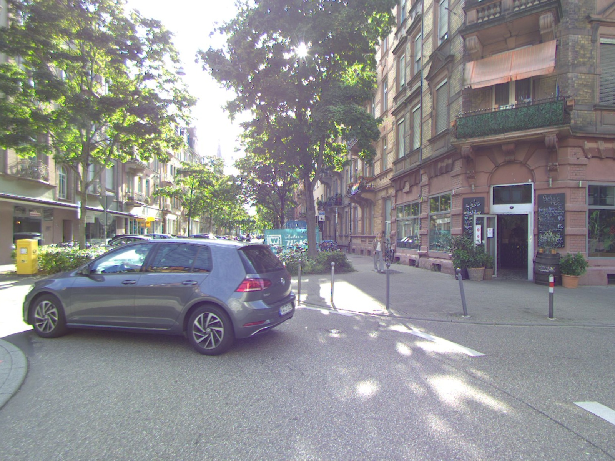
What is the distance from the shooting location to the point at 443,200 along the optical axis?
55.6ft

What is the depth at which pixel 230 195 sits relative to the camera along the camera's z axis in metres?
44.0

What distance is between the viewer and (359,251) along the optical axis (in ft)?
89.7

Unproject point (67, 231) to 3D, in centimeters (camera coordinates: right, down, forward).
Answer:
(-1587, 8, 2506)

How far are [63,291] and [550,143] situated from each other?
41.3 ft

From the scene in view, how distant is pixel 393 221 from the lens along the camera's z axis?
20.7 metres

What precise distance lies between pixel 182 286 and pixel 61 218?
2490cm

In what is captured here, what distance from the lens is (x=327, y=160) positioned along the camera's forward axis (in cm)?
1737

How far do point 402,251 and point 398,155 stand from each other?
4835 millimetres

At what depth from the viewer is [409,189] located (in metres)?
18.5

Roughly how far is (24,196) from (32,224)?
3.73 metres

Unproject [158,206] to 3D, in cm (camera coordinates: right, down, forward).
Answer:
(-1801, -285, 4592)

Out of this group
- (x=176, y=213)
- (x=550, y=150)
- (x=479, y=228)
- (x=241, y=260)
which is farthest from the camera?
(x=176, y=213)

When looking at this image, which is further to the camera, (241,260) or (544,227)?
(544,227)

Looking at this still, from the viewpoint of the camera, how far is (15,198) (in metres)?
19.6

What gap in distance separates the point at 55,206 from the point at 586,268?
26816 millimetres

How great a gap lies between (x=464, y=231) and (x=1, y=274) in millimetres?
16081

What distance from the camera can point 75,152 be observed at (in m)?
15.5

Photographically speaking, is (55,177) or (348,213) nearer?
(55,177)

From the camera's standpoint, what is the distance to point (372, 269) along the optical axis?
1509 centimetres

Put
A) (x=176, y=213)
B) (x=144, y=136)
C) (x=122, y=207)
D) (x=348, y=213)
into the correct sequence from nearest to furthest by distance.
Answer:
(x=144, y=136) → (x=348, y=213) → (x=122, y=207) → (x=176, y=213)

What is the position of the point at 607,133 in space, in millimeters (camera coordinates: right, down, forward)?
(9262, -2875, 11644)

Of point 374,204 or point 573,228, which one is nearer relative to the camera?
point 573,228
